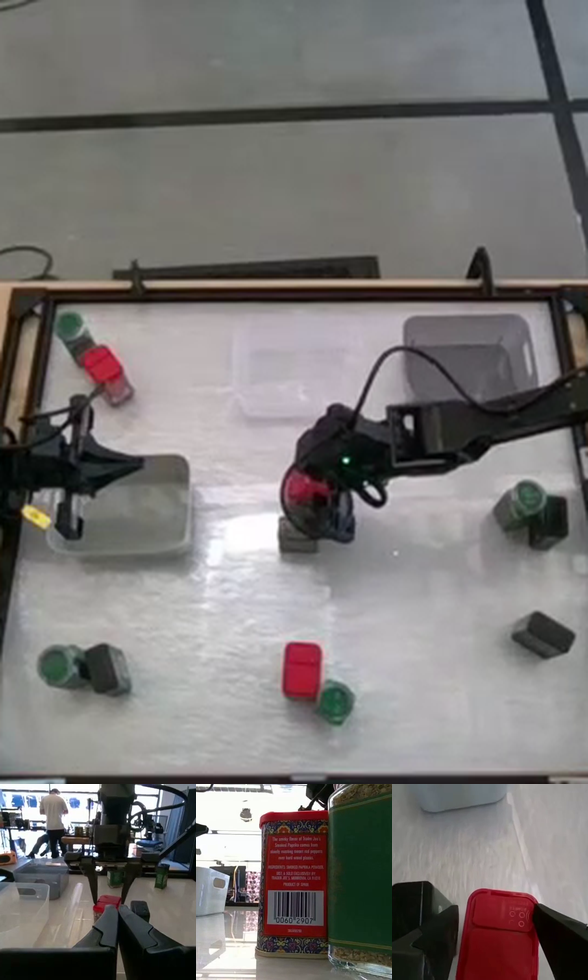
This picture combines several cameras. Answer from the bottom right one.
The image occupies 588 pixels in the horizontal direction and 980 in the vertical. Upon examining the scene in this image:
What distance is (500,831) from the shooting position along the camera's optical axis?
0.232 meters

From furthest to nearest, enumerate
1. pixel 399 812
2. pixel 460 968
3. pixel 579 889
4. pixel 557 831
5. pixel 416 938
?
pixel 399 812, pixel 557 831, pixel 579 889, pixel 460 968, pixel 416 938

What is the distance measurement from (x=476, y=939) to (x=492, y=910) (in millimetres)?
21

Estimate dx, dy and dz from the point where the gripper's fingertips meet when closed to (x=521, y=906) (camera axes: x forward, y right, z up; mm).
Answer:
(4, 15, 3)

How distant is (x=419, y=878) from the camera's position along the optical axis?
212mm

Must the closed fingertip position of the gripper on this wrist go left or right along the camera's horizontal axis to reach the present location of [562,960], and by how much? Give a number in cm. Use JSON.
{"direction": "right", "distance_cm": 2.7}

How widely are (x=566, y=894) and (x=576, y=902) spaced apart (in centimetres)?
1.3

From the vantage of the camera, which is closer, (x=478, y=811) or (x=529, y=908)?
(x=529, y=908)

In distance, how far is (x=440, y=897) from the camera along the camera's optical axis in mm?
140

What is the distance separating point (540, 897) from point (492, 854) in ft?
0.253

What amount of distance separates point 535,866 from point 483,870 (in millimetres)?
62

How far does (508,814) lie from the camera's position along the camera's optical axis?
0.241m

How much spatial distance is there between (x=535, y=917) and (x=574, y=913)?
107 mm

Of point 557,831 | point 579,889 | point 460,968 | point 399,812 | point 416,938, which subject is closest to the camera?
point 416,938

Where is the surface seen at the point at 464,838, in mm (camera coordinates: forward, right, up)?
(230, -33, 57)

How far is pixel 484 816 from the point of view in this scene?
24.1cm

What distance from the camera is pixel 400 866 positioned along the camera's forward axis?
219 mm

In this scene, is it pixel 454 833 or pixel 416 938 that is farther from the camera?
pixel 454 833

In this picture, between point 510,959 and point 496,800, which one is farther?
point 496,800

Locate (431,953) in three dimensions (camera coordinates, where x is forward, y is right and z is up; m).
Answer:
(0.062, -0.021, -0.026)

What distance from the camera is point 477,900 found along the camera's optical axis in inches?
4.55

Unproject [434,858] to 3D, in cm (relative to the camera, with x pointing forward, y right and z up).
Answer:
(22.1, -7.0, 2.9)

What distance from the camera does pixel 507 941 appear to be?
0.352 ft

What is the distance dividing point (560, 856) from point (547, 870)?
2.5cm

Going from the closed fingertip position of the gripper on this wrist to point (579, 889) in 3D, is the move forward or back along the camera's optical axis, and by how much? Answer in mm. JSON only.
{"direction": "forward", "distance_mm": 92}

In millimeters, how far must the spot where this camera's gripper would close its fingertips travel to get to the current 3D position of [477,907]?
15

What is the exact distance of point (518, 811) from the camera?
0.243 meters
